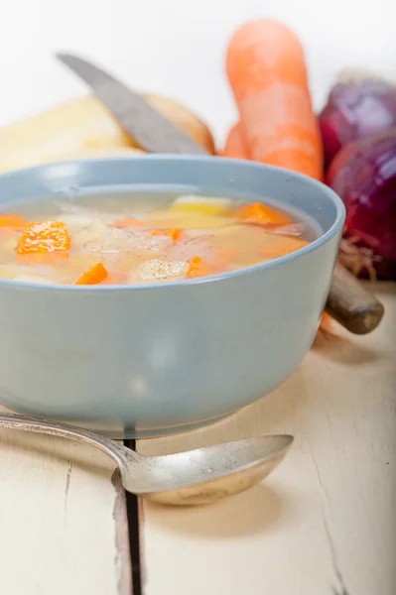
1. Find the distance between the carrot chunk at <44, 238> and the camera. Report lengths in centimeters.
51.6 cm
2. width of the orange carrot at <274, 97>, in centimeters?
3.8 cm
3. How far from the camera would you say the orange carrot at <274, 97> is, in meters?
0.712 m
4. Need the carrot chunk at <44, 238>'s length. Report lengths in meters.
0.018 m
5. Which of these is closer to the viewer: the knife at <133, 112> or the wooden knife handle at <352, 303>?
The wooden knife handle
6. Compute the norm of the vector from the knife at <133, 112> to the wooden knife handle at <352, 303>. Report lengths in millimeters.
201 mm
